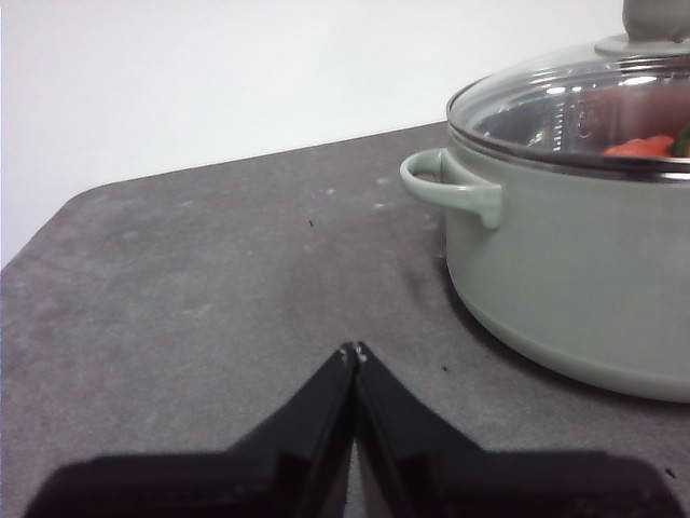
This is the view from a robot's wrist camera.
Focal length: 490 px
Of the spot at pixel 132,363 and the spot at pixel 58,193, the camera is farther from the spot at pixel 58,193.
Measured point to point, the spot at pixel 369,244 and the spot at pixel 132,363 are 22.6 cm apart.
From the spot at pixel 625,416 to the spot at pixel 465,49 it is 64.4 cm.
For the spot at pixel 196,215 versus the spot at pixel 369,244, closer to the camera is the spot at pixel 369,244.
The spot at pixel 281,392 sits 31.5 cm from the camera.
